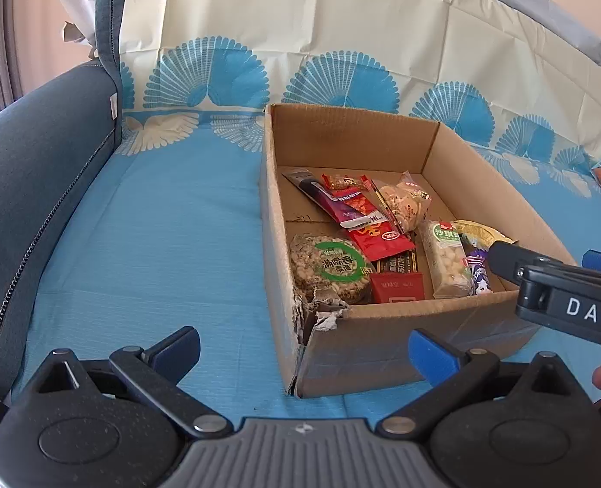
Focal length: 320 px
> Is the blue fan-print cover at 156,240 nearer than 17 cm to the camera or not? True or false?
False
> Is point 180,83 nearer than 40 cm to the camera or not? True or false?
False
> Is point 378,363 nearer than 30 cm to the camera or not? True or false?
True
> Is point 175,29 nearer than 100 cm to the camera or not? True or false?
True
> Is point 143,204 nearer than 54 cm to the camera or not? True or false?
True
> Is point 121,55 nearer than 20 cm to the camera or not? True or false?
False
